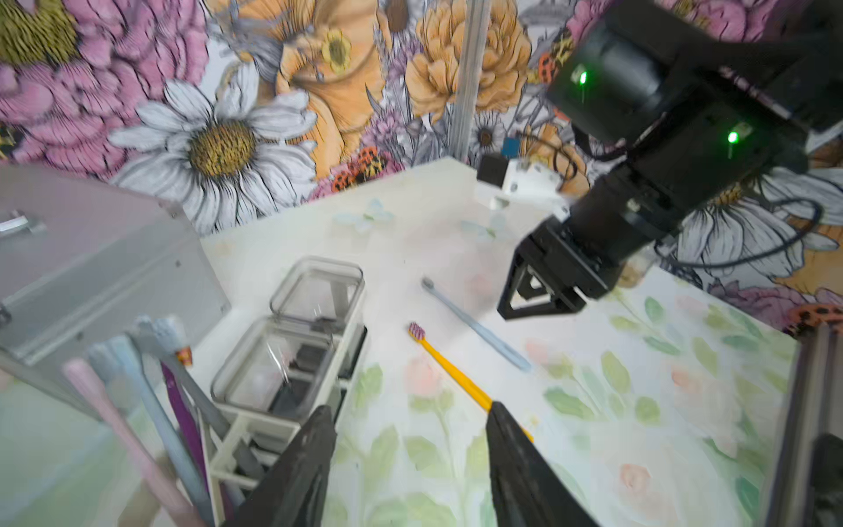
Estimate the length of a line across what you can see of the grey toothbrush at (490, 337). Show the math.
Actual size ≈ 18.5 cm
Opposite edges: (422, 280), (529, 370)
Size in pixels = sqrt((529 - 422)^2 + (370 - 280)^2) = 140 px
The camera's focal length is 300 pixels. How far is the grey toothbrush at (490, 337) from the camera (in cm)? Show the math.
Depth = focal length * actual size / size in pixels = 300 * 18.5 / 140 = 39.6 cm
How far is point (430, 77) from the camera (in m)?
0.687
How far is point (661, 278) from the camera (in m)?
0.493
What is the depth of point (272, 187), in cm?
57.7
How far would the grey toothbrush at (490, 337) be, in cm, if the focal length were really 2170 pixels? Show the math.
Depth = focal length * actual size / size in pixels = 2170 * 18.5 / 140 = 286.8 cm
